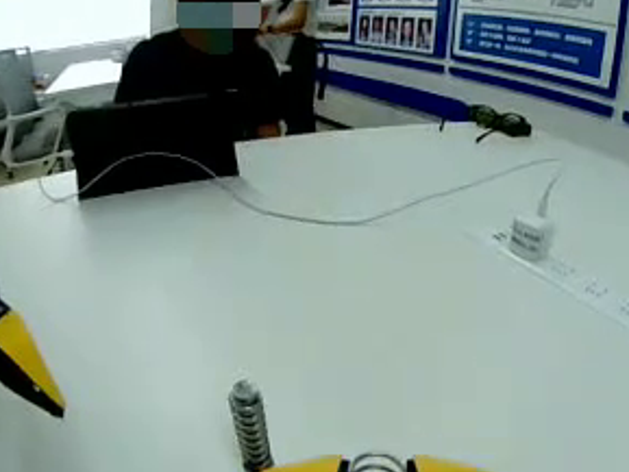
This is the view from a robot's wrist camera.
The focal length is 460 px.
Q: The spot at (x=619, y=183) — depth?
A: ~66.8 cm.
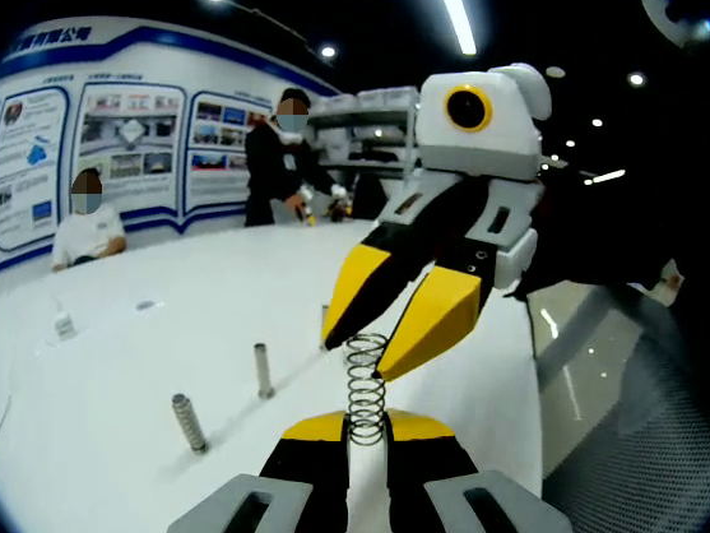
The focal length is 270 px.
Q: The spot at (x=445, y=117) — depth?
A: ~13.1 cm.
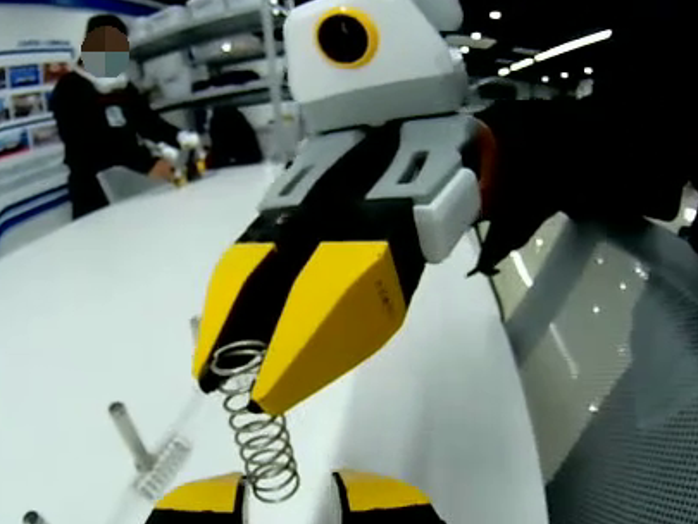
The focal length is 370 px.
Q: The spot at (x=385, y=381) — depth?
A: ~28.5 cm.
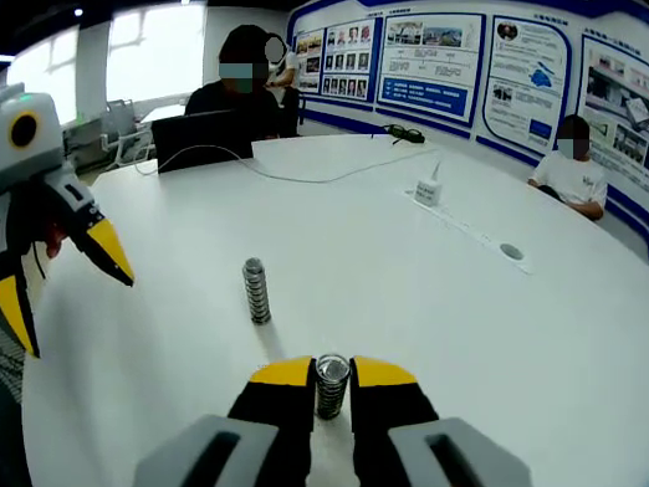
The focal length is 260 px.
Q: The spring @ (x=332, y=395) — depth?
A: ~11.4 cm.
